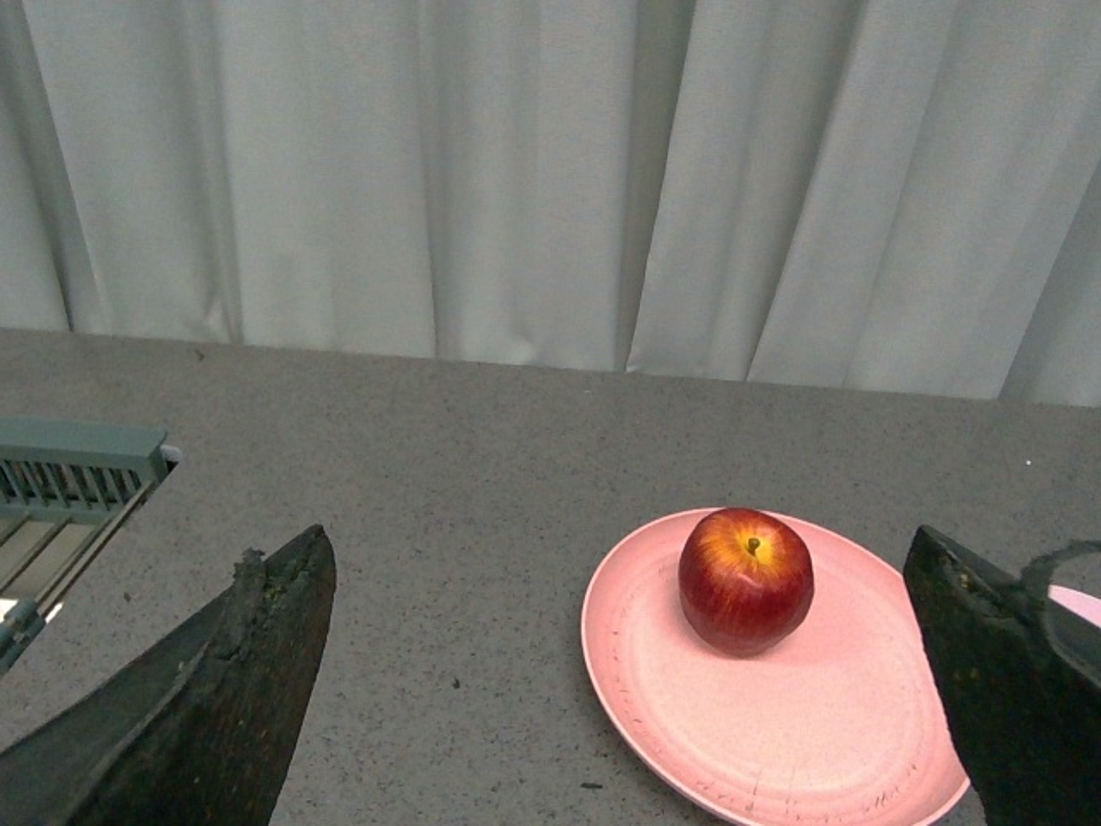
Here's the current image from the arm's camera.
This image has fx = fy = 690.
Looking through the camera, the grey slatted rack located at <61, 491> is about 22.7 inches away.
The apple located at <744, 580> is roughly 3.0 inches across.
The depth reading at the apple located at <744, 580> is 15.0 inches.
